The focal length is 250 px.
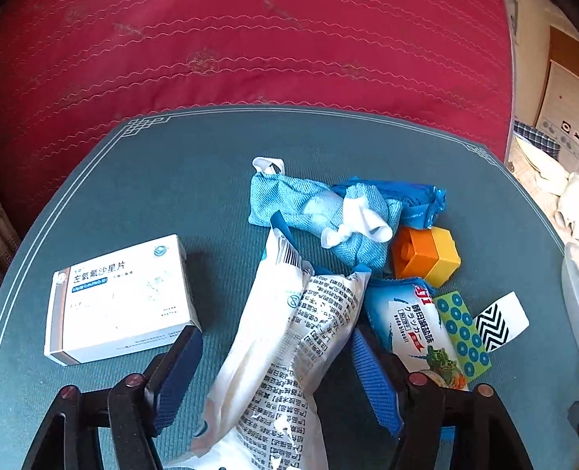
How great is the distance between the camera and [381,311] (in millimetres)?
123

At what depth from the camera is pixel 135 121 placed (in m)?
0.347

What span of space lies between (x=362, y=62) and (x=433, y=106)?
21.5 centimetres

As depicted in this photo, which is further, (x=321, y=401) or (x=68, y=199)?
(x=68, y=199)

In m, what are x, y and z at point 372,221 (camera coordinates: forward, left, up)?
(0.117, -0.039, 0.007)

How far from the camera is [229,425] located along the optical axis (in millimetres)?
67

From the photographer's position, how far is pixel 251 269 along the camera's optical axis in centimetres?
16.1

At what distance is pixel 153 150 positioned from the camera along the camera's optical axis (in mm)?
271

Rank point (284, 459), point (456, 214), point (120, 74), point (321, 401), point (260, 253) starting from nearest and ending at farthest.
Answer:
1. point (284, 459)
2. point (321, 401)
3. point (260, 253)
4. point (456, 214)
5. point (120, 74)

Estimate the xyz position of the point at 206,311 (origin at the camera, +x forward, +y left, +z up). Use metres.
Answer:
(0.137, 0.049, -0.044)

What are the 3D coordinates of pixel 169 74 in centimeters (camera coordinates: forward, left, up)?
(39.5, 23.4, 33.5)

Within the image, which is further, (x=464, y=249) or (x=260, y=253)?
(x=464, y=249)

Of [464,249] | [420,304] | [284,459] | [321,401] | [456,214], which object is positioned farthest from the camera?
[456,214]

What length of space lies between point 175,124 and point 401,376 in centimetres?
39.4

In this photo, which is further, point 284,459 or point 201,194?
point 201,194

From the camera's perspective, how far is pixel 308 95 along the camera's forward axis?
47.6 centimetres

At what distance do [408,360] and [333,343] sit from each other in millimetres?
46

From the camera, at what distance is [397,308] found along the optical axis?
0.124m

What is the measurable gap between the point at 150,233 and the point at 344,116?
0.347m

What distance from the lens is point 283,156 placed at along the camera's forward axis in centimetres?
26.7

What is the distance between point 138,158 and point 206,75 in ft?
0.921

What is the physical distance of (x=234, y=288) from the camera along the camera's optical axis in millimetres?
150

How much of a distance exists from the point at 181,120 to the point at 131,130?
84 mm
